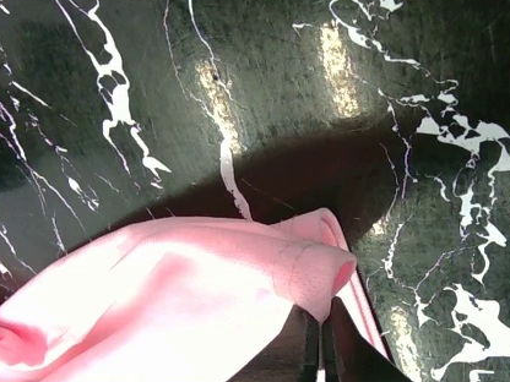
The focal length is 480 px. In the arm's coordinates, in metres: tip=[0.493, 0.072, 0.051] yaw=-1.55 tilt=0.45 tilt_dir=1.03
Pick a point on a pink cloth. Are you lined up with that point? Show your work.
Pink cloth: pixel (168, 303)
Where the gripper would land: (363, 234)
Gap right in the image ≈ -0.087 m
Gap up in the image ≈ -0.050 m
Image right, in the arm's axes = (cos(yaw), sin(yaw)) = (cos(-1.55), sin(-1.55)) = (0.021, -1.000)
Image up, in the arm's axes = (-sin(yaw), cos(yaw)) = (1.000, 0.021)
Move = gap right × image right + gap up × image up = -0.087 × (0.021, -1.000) + (-0.050) × (1.000, 0.021) = (-0.052, 0.086) m
Target = tip + move = (0.493, 0.072) + (-0.052, 0.086) = (0.441, 0.158) m
Distance to move = √((-0.052)² + 0.086²) = 0.100 m
Lined up (within 0.02 m)? 0.100 ≥ 0.02, so no
